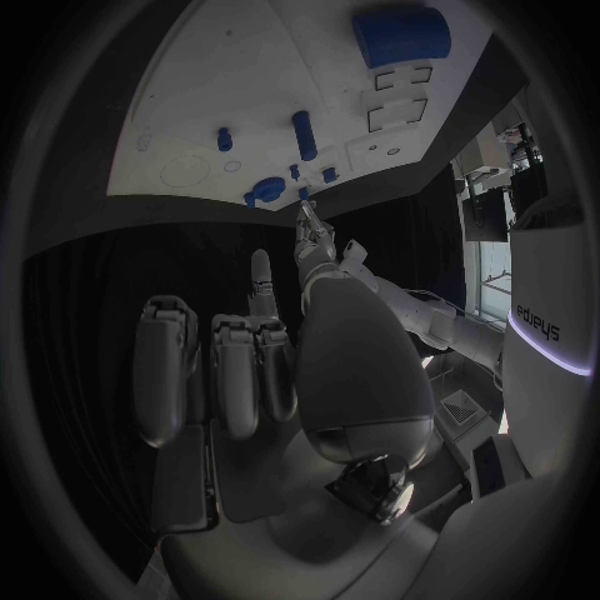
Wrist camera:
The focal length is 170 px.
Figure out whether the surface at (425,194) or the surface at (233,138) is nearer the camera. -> The surface at (233,138)
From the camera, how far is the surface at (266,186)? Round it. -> Approximately 26 cm
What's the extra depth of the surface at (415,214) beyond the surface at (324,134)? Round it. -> Approximately 84 cm
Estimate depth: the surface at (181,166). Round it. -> Approximately 15 cm
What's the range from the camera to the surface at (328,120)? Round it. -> Approximately 15 cm
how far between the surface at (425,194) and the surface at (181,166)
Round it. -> Approximately 154 cm
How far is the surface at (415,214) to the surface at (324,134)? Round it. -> Approximately 126 cm
